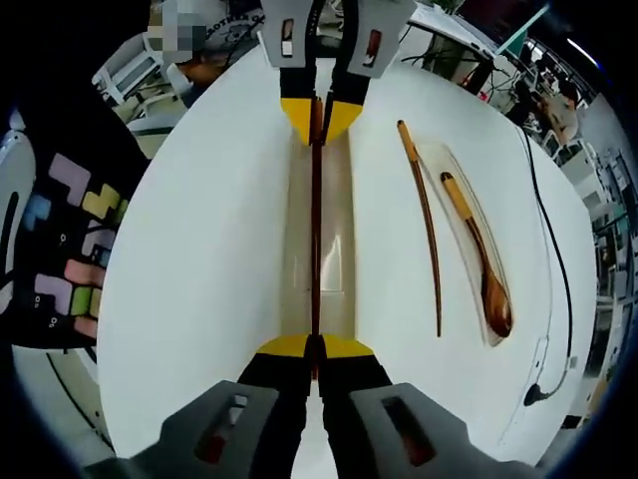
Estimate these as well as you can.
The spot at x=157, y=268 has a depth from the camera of 15.2 cm.
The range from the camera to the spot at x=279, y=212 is 17.0 cm.
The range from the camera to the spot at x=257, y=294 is 15.1 cm.
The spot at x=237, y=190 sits 17.5 cm from the camera.
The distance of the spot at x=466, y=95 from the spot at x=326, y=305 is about 44.3 cm.
